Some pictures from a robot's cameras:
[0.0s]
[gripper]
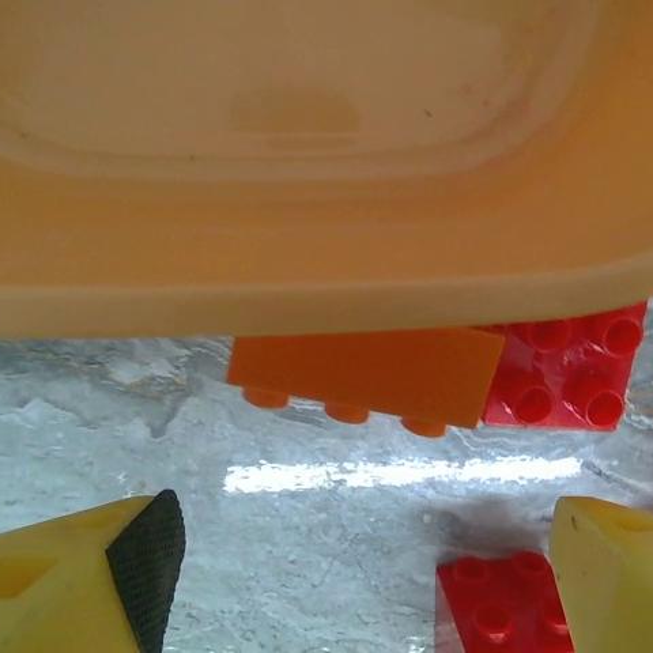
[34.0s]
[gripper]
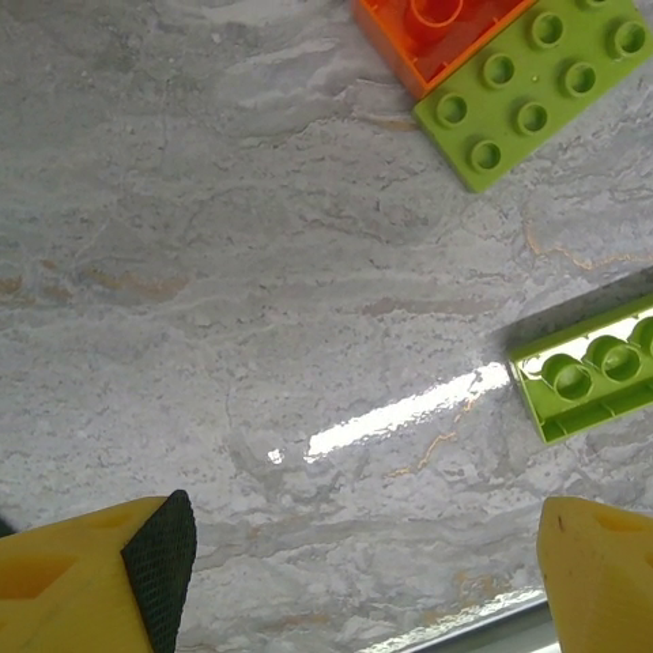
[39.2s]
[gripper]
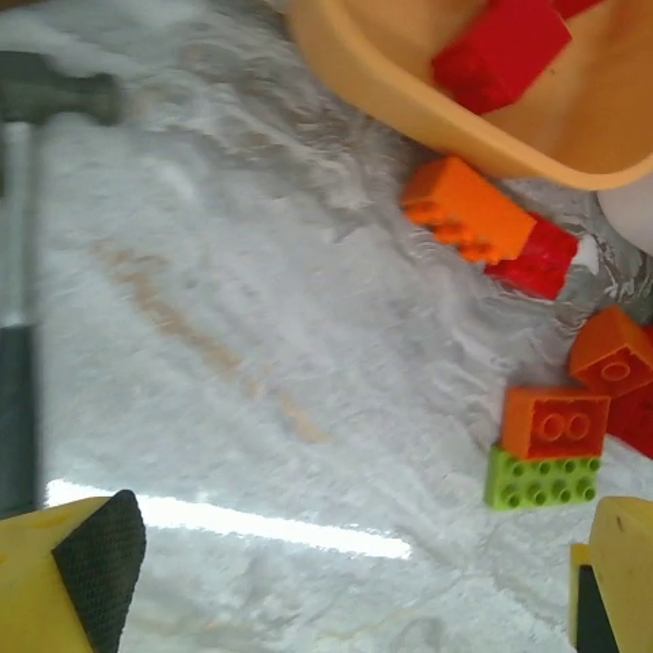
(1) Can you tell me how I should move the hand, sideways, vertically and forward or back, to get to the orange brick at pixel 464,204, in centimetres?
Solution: right 4.1 / up 2.4 / forward 14.4
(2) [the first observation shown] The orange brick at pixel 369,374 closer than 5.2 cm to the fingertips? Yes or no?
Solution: Yes.
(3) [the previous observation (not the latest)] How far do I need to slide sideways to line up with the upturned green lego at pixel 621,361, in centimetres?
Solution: right 8.3
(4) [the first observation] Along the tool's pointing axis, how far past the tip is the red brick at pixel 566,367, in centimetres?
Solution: 3.0
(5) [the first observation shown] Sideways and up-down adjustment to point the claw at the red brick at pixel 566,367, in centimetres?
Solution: right 4.3 / up 1.5
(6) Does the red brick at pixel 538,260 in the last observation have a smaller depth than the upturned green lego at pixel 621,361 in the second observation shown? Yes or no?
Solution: No.
